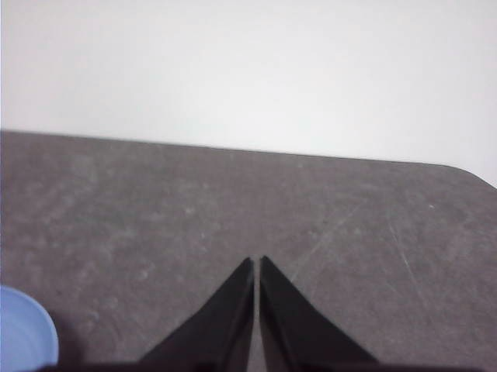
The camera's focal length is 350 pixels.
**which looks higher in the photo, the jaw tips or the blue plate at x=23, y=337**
The jaw tips

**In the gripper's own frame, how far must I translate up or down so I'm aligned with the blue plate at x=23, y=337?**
Down by 0.127 m

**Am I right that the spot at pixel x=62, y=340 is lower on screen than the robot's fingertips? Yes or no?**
Yes

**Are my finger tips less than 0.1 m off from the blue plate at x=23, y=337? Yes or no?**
No

